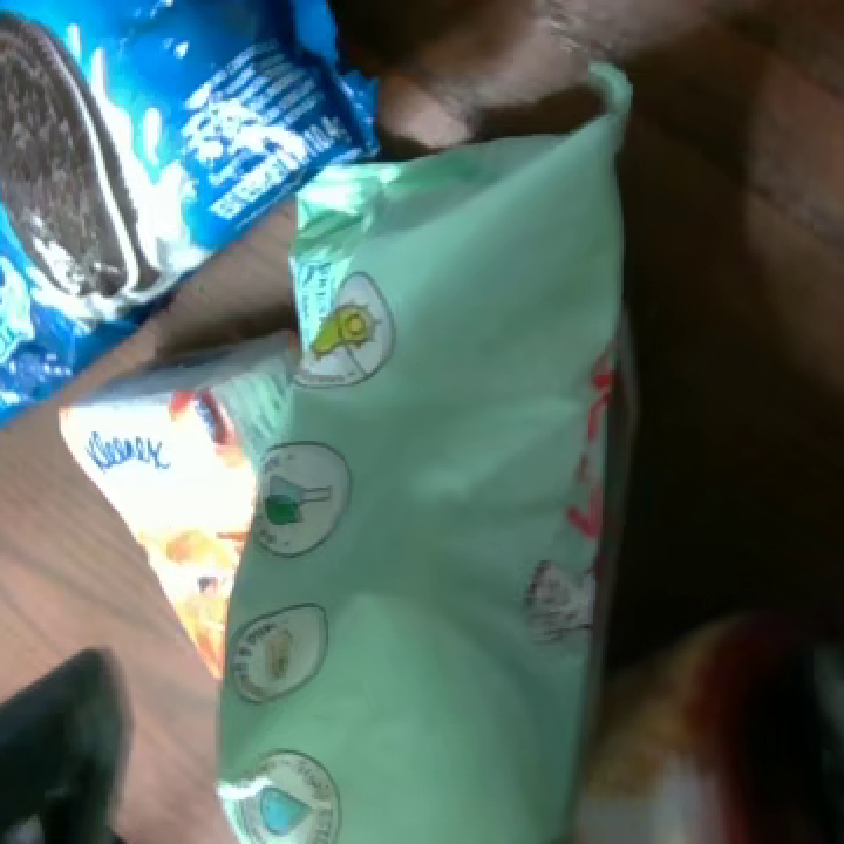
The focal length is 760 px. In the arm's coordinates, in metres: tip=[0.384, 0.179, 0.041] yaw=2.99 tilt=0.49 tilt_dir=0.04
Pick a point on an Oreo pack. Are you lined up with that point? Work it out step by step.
Oreo pack: pixel (139, 116)
Spot straight below the gripper: (430, 698)
Offset right in the image ≈ -0.062 m
Offset up in the image ≈ 0.060 m
Image right, in the arm's axes = (cos(yaw), sin(yaw)) = (cos(2.99), sin(2.99)) = (-0.989, 0.151)
Image up, in the arm's axes = (-sin(yaw), cos(yaw)) = (-0.151, -0.989)
Move = offset right * image right + offset up * image up = -0.062 * (-0.989, 0.151) + 0.060 * (-0.151, -0.989) = (0.052, -0.069) m
Target = tip + move = (0.384, 0.179) + (0.052, -0.069) = (0.436, 0.110) m
Distance to move = sqrt(0.052^2 + (-0.069)^2) = 0.086 m
Lined up (within 0.02 m)? 0.086 >= 0.02, so no
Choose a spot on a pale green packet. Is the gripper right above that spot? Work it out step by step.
Pale green packet: pixel (416, 582)
Spot straight below the gripper: (430, 698)
Offset right in the image ≈ 0.000 m
Offset up in the image ≈ 0.020 m
Image right, in the arm's axes = (cos(yaw), sin(yaw)) = (cos(2.99), sin(2.99)) = (-0.989, 0.151)
Image up, in the arm's axes = (-sin(yaw), cos(yaw)) = (-0.151, -0.989)
Move = offset right * image right + offset up * image up = 0.000 * (-0.989, 0.151) + 0.020 * (-0.151, -0.989) = (-0.003, -0.020) m
Target = tip + move = (0.384, 0.179) + (-0.003, -0.020) = (0.381, 0.159) m
Distance to move = sqrt((-0.003)^2 + (-0.020)^2) = 0.02022 m
Lined up (within 0.02 m)? 0.02022 >= 0.02, so no
